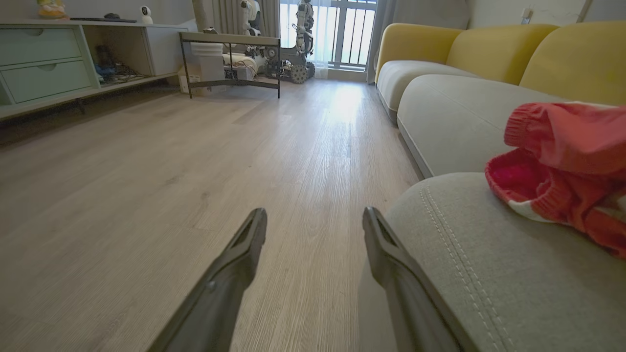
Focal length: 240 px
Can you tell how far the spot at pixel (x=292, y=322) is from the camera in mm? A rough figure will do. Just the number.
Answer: 470
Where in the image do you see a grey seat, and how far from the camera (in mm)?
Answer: (x=464, y=253), 194 mm
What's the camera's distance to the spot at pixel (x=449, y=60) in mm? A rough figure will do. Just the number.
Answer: 2213
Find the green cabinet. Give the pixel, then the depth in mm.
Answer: (x=43, y=74), 1094 mm
